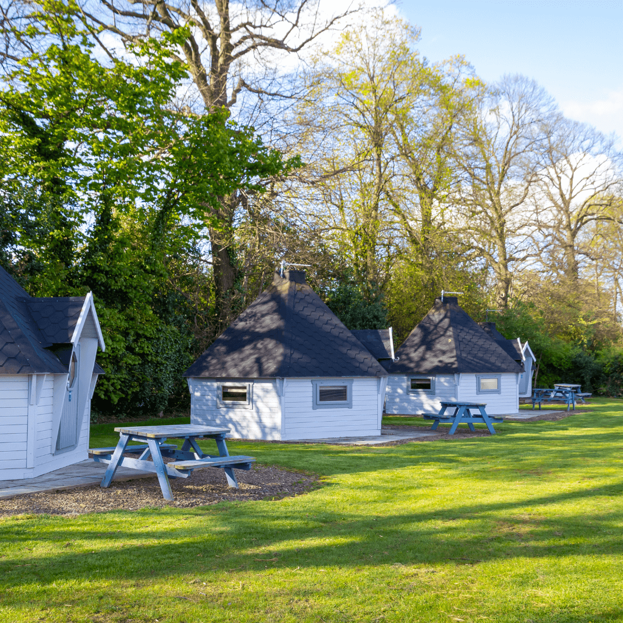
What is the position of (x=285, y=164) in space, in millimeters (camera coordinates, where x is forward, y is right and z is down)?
(21891, -968, -5416)

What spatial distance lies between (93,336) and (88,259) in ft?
26.5

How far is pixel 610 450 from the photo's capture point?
14.1 metres

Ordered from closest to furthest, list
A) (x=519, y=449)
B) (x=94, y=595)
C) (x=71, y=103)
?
(x=94, y=595) → (x=519, y=449) → (x=71, y=103)

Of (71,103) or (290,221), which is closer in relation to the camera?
(71,103)

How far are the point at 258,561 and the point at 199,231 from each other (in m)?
20.2

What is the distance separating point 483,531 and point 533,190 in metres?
37.3

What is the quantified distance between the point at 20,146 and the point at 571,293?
1318 inches

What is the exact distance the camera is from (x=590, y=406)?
1240 inches

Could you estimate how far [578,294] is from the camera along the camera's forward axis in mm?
39469

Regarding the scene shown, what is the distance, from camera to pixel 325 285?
30188 millimetres

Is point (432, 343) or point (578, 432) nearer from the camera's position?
point (578, 432)

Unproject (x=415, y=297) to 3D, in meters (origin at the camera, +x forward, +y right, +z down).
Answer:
(34.81, 6.11, -0.83)

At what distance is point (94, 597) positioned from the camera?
460 cm

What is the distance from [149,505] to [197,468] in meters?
1.54

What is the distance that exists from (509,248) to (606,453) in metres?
27.2

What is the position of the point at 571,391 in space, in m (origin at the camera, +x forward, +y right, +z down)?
(29.45, 12.93, 3.97)

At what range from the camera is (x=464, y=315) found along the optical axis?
27.6m

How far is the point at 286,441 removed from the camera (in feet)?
54.1

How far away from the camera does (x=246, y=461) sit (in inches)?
356

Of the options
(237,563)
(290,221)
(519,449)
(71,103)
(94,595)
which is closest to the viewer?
(94,595)

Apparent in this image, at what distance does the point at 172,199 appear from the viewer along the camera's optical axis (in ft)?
67.1
